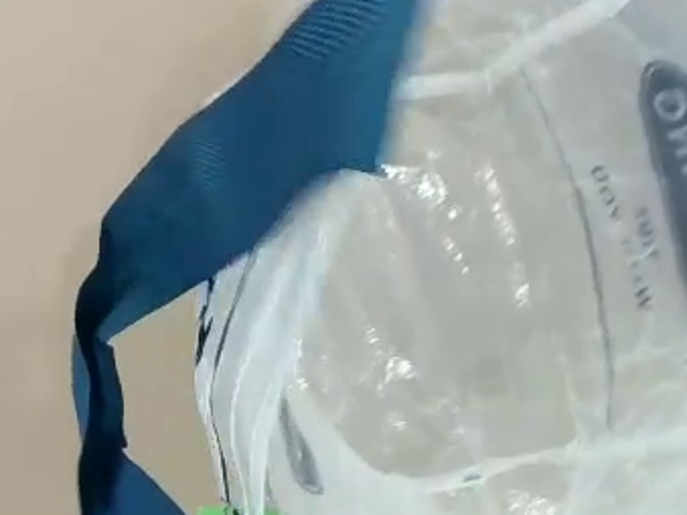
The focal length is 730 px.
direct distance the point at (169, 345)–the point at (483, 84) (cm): 22.1
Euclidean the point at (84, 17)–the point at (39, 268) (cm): 15.3
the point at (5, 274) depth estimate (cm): 37.3
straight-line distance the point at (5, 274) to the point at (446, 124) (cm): 25.0
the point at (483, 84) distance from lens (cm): 36.5
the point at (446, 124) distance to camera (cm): 37.2
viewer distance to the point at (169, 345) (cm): 40.2
